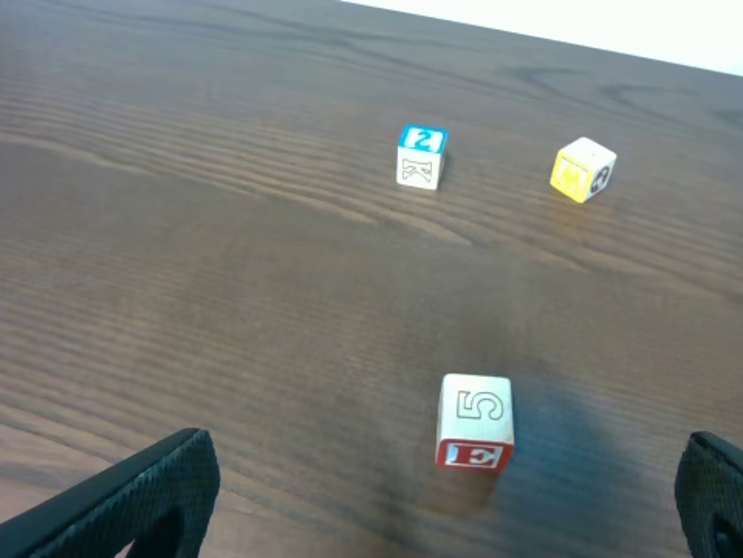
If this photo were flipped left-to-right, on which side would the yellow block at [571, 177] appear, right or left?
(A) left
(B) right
(A) left

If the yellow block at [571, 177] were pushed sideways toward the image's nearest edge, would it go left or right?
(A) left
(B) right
(B) right

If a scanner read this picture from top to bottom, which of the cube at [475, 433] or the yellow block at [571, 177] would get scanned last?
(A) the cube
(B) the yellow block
(A) the cube

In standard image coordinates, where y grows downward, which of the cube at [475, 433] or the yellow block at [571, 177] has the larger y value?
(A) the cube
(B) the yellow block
(A) the cube

